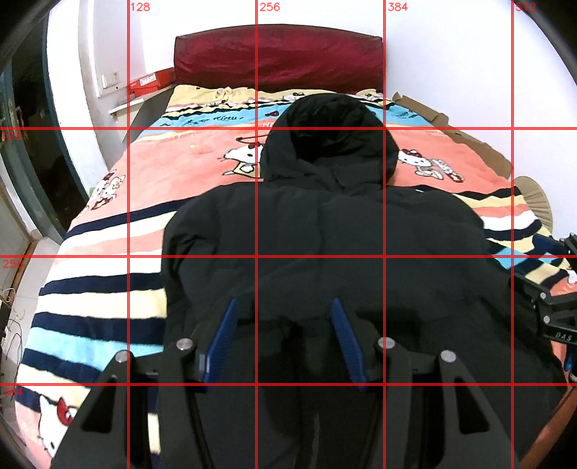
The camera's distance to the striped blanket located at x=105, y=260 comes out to 29 centimeters.
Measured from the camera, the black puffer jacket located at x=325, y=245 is 21 centimeters away.
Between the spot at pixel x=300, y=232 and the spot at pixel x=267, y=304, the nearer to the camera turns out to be the spot at pixel x=267, y=304.
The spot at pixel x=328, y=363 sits 17 centimeters from the camera.
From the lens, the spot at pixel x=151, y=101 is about 92 centimeters away.
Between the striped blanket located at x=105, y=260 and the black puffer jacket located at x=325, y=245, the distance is 37 centimeters.
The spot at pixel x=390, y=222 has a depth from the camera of 23 centimeters.
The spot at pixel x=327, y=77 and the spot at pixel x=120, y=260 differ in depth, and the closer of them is the spot at pixel x=120, y=260.
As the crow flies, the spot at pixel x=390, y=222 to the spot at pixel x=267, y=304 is 16 centimeters.
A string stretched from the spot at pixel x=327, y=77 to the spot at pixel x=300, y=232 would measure 146 centimeters.
